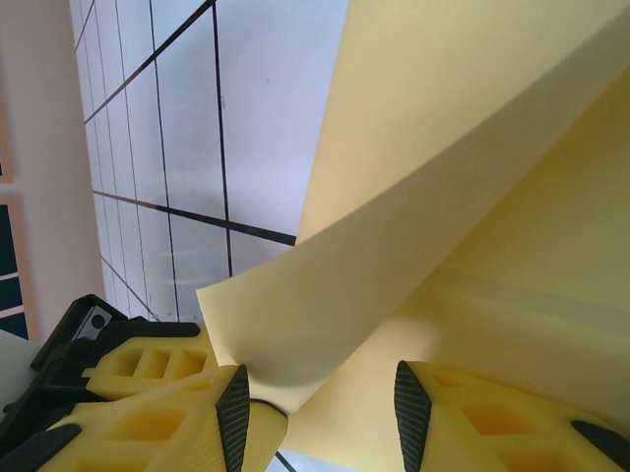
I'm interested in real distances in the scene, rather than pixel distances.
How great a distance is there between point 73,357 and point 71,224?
56.1cm

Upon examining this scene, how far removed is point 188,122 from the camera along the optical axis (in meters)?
0.213

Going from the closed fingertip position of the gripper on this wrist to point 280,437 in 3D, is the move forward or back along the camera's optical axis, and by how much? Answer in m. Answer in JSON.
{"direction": "forward", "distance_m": 0.021}

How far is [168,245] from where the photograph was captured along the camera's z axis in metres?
0.276

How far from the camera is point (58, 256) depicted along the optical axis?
0.606m

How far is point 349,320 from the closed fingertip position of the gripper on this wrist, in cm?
1.9

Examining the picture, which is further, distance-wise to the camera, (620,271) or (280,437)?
(280,437)

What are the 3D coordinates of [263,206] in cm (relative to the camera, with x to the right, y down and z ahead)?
(-2.0, -1.4, 15.5)

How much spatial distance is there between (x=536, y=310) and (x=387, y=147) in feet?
0.165

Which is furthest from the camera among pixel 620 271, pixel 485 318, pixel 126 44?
pixel 126 44

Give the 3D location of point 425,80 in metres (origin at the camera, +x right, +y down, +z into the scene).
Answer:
(0.025, -0.036, 0.087)

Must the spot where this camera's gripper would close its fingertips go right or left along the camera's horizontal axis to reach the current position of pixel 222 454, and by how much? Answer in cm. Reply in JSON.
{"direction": "left", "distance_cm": 2.0}

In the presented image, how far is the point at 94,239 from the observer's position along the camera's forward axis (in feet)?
2.054

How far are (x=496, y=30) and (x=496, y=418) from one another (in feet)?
0.237

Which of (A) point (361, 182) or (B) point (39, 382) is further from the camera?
(B) point (39, 382)

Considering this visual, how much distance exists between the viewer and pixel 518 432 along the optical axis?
67mm

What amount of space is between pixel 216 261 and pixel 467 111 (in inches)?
6.09

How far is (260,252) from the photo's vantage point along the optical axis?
16.2cm

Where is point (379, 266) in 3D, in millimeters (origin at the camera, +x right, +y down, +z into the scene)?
(13, 5, 79)

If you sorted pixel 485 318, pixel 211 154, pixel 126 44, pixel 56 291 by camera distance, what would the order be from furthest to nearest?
pixel 56 291, pixel 126 44, pixel 211 154, pixel 485 318

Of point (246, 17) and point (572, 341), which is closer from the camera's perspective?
point (572, 341)

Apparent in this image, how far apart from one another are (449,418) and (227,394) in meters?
0.042

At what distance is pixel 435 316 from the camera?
3.65 inches

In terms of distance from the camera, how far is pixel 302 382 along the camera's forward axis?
0.326ft

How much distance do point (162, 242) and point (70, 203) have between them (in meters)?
0.420

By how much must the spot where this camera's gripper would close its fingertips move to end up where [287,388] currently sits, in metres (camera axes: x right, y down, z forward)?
(-0.009, 0.005, 0.010)

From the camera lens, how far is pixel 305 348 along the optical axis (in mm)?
91
